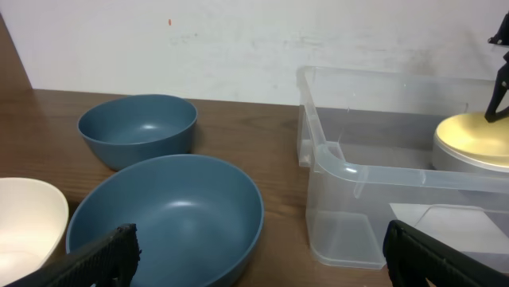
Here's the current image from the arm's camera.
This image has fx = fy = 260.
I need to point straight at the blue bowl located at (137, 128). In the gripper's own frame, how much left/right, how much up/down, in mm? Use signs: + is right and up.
-214, -106
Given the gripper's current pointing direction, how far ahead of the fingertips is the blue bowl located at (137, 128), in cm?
35.4
